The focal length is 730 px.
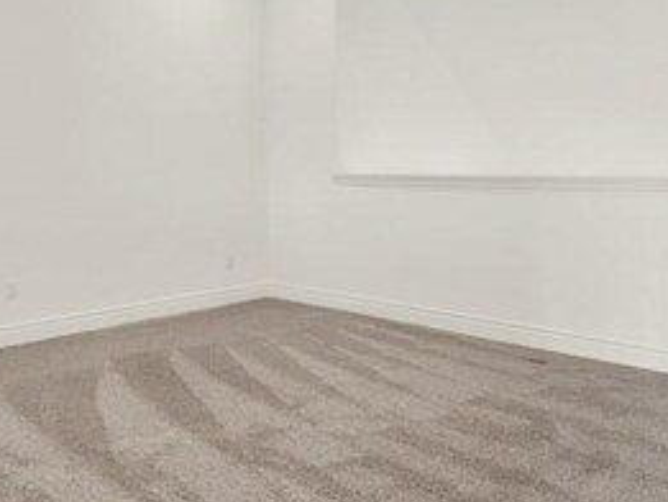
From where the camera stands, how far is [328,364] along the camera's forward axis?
4188 millimetres

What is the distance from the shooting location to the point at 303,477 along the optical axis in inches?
108

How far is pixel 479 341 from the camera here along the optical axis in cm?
490

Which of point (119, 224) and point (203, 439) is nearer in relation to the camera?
point (203, 439)

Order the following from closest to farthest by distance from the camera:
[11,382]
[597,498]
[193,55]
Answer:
[597,498] → [11,382] → [193,55]

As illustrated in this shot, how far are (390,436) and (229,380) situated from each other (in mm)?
1002

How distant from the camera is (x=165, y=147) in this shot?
5175mm

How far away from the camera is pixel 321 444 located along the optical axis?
3.05m

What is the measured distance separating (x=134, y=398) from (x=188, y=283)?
2.02 metres

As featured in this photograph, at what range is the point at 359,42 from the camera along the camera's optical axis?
561 centimetres

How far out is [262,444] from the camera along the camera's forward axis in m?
3.02

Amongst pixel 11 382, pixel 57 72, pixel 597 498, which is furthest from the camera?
pixel 57 72

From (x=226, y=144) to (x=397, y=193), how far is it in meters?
1.37

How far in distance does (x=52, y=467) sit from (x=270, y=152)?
371 cm

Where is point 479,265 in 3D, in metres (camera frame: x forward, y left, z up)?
(5.05, -0.90, -0.06)

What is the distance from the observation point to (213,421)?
10.6 feet

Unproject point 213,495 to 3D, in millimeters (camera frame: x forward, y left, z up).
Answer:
(2559, 423, -808)

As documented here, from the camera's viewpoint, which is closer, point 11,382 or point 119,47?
point 11,382

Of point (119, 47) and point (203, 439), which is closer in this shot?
point (203, 439)

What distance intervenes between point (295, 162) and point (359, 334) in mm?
1599

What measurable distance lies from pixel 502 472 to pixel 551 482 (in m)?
0.16

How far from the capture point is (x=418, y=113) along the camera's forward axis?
18.0ft

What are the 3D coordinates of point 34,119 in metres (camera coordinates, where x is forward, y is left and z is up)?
(4.32, 1.89, 0.82)
